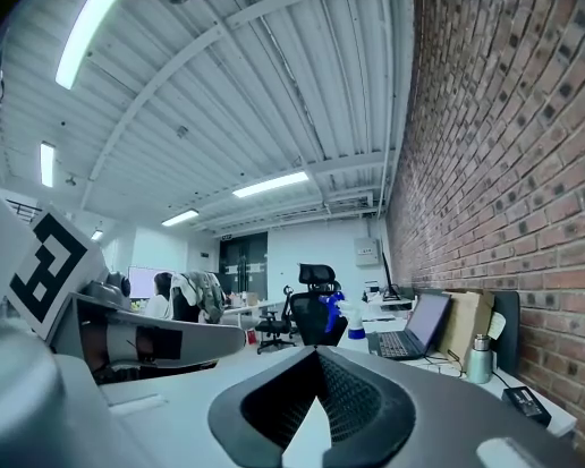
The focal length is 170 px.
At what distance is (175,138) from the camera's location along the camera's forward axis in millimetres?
1917

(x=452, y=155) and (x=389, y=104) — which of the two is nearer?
(x=452, y=155)

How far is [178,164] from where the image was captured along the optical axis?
2380 millimetres

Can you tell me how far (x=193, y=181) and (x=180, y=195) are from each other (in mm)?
636

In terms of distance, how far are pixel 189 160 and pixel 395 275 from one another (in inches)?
145.54

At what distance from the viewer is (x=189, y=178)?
2728mm

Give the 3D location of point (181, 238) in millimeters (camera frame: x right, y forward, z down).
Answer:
(-2811, 4088, 58)

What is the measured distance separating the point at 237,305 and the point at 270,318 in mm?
614

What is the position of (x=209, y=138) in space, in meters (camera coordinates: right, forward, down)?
(-1.065, 2.004, -1.207)

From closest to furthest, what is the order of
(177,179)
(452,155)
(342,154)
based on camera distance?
1. (452,155)
2. (342,154)
3. (177,179)

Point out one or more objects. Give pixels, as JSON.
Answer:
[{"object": "spray bottle", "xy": [352, 321]}]

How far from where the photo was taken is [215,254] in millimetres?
4700

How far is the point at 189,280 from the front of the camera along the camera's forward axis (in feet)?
3.941

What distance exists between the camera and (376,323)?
100.1 centimetres

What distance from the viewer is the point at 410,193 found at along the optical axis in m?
1.488

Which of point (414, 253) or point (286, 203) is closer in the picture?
point (414, 253)

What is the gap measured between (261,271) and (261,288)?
1.317 ft

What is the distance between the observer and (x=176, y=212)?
3.691 metres
